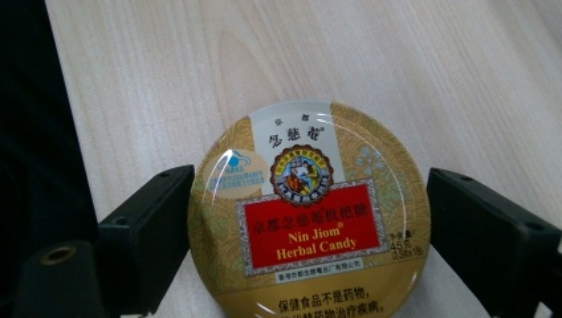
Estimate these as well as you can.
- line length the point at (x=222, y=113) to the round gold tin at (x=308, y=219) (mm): 56
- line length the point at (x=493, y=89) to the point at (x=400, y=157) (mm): 63
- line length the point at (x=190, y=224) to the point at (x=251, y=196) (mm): 19
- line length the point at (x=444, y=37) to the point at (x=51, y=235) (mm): 235
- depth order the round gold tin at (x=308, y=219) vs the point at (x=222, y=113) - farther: point at (x=222, y=113)
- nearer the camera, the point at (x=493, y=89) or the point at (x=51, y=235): point at (x=493, y=89)
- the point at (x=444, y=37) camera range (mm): 118
